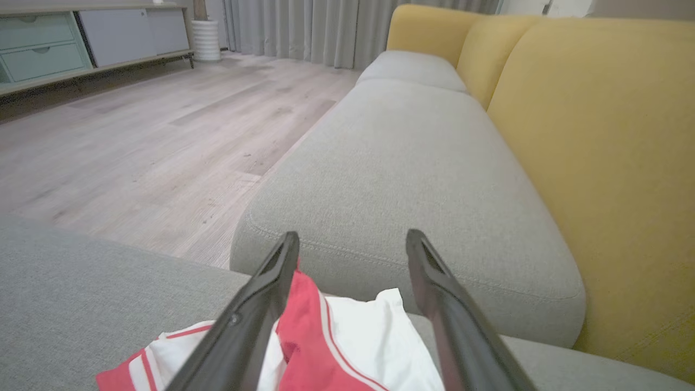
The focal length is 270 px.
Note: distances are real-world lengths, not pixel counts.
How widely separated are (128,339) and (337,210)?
283 mm

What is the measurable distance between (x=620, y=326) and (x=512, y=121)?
2.323 feet

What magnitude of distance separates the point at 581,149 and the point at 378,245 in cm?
46.0

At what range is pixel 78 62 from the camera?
60.00 inches

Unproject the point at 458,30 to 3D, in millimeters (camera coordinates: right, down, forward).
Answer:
(823, -1395, 1952)

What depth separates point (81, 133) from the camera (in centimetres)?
127.5

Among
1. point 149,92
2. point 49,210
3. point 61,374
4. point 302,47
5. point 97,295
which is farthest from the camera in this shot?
point 302,47

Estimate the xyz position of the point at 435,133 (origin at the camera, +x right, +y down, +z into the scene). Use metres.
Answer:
(0.221, -0.211, 0.672)

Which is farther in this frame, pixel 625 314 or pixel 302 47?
pixel 302 47

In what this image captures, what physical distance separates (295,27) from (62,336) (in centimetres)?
359.9

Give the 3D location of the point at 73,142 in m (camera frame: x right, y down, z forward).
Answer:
(-1.288, -0.355, 1.200)

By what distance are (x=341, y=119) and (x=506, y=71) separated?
0.794 meters

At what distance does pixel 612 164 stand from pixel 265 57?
11.458ft

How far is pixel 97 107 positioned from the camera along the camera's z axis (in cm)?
153.7

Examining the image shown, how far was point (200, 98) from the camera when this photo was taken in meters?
1.795

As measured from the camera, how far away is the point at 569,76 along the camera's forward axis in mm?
606

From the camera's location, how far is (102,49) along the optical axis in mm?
1626

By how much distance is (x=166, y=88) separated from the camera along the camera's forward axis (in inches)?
74.93

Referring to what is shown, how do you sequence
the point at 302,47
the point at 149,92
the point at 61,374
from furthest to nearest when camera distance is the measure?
the point at 302,47 → the point at 149,92 → the point at 61,374

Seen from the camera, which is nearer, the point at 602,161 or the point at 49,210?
the point at 602,161

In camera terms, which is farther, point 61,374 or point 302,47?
point 302,47

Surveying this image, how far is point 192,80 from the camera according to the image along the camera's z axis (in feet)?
6.963

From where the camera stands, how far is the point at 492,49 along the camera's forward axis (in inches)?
47.15
